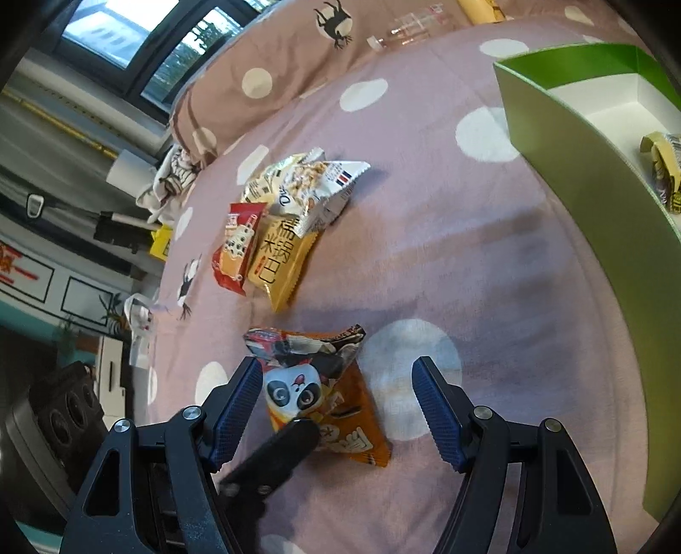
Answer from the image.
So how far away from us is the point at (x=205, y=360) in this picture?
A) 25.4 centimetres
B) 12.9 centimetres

A) 25.4 centimetres

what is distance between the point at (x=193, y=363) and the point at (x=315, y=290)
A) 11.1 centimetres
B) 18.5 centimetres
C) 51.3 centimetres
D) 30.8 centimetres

B) 18.5 centimetres

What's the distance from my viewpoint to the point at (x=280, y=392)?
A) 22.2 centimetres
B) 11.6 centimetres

B) 11.6 centimetres

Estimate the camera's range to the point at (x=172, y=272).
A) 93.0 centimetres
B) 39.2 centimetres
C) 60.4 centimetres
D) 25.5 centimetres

B) 39.2 centimetres

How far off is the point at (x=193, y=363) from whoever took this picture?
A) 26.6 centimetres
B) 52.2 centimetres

A) 26.6 centimetres

